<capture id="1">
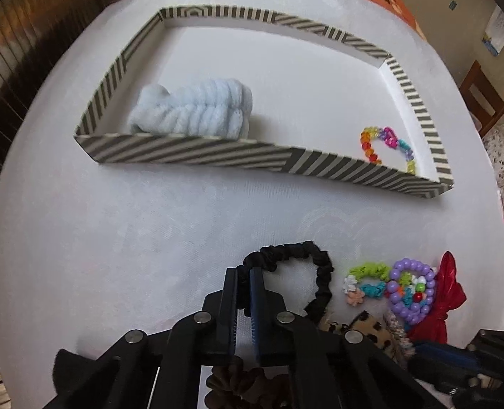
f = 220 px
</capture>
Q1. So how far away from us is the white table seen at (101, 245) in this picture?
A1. 12.3 cm, roughly.

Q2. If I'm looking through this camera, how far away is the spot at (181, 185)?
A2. 14.5 cm from the camera.

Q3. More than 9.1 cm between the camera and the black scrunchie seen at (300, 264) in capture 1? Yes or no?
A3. Yes.

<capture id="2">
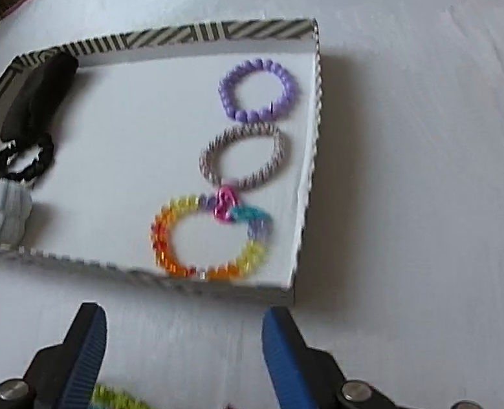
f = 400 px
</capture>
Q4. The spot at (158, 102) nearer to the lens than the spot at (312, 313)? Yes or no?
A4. No.

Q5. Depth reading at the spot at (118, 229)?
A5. 26.4 cm.

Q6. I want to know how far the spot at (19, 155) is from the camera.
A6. Looks like 32.6 cm.

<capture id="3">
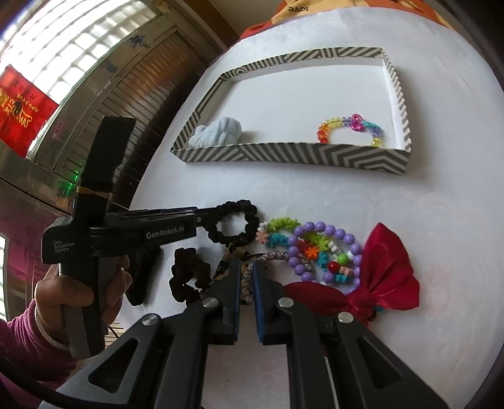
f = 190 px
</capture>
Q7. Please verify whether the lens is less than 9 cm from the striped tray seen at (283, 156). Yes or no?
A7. No.

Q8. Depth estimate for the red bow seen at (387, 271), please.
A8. Approximately 10.1 cm.

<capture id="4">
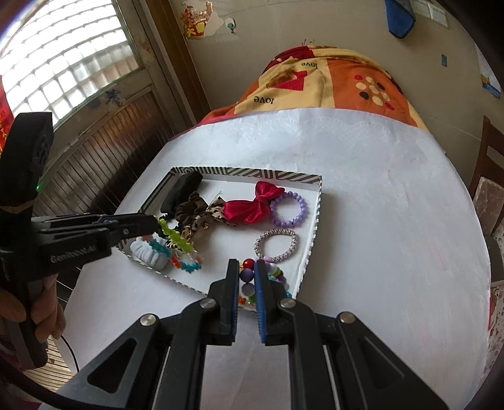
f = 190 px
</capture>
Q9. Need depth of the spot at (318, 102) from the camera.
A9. Close to 37.3 cm.

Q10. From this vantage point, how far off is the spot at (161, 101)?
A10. The camera is 60.8 cm from the spot at (161, 101).

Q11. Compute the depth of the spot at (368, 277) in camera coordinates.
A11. 21.1 cm from the camera.

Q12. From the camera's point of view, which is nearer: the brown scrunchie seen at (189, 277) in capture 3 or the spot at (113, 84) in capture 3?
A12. Pretty sure it's the brown scrunchie seen at (189, 277) in capture 3.

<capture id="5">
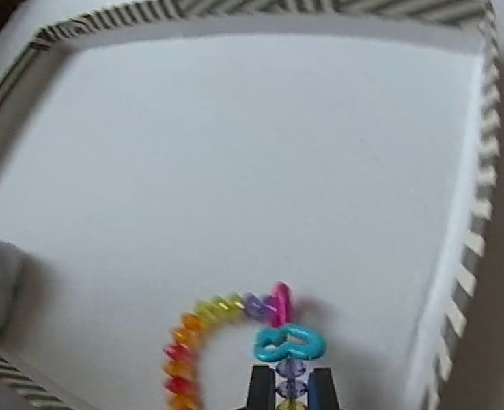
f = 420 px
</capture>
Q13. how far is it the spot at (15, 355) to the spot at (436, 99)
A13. It's about 25.0 cm.

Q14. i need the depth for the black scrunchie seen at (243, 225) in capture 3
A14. Depth: 21.0 cm.

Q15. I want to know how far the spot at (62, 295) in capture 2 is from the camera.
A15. About 24.4 cm.

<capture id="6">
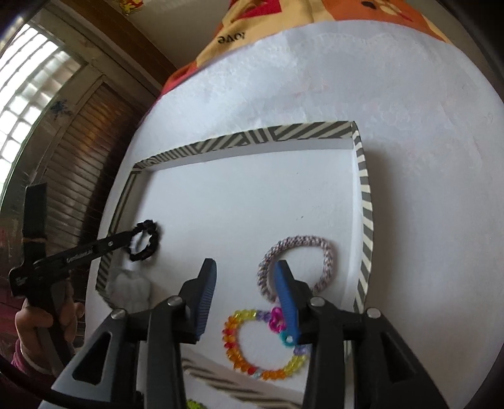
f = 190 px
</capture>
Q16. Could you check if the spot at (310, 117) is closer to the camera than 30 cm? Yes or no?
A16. Yes.

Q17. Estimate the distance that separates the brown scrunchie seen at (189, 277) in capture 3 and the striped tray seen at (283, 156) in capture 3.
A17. 16.3 cm or so.

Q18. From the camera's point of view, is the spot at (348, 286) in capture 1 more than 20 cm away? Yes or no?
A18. No.

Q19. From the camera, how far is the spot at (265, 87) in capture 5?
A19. Close to 21.5 cm.

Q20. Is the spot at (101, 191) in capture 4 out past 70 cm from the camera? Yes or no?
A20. No.

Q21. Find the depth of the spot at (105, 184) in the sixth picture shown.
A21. Maybe 45.6 cm.

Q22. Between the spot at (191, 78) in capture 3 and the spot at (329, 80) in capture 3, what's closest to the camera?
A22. It looks like the spot at (329, 80) in capture 3 is nearer.

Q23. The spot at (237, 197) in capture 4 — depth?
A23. Approximately 35.5 cm.

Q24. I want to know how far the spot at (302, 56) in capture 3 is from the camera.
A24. It's 23.9 cm away.

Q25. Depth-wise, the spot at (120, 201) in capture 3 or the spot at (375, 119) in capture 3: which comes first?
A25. The spot at (375, 119) in capture 3, I think.

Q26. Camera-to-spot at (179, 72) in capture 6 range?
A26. It's about 30.7 cm away.

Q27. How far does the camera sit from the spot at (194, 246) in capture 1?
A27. 13.5 cm or so.

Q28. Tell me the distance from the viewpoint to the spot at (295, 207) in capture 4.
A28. Around 31.0 cm.

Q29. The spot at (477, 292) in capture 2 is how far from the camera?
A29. 20.6 cm or so.

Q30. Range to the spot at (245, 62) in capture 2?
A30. I'd say 32.3 cm.

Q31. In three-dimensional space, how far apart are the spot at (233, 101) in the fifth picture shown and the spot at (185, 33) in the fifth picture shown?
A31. About 7.4 cm, straight-line.

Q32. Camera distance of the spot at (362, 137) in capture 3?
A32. The spot at (362, 137) in capture 3 sits about 16.6 cm away.

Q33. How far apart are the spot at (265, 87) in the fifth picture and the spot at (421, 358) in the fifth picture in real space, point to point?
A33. Somewhere around 15.2 cm.

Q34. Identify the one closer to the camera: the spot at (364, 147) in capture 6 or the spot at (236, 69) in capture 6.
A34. the spot at (364, 147) in capture 6

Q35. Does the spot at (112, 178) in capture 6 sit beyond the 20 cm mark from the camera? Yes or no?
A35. Yes.

